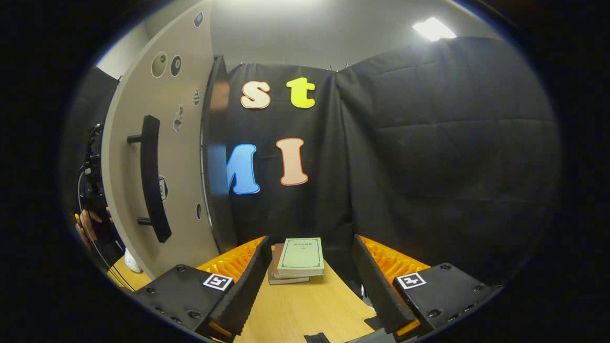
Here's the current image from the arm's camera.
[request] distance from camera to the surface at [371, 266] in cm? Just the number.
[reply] 9.1
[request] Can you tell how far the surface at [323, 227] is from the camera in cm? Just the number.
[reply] 98.6
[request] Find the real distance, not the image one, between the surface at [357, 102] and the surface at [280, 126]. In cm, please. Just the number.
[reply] 50.1
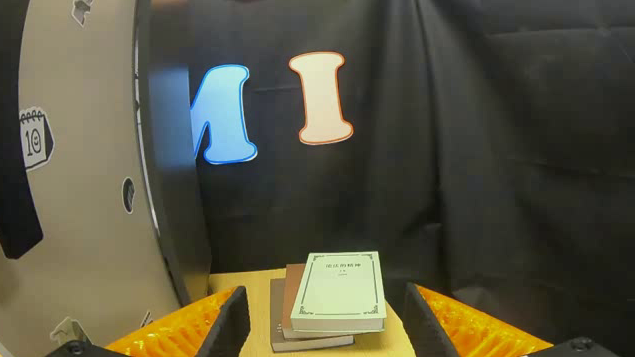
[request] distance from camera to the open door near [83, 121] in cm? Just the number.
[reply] 22.7
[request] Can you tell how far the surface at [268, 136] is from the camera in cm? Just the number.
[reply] 89.4
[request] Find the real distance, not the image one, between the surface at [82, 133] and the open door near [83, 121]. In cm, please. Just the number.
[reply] 1.3
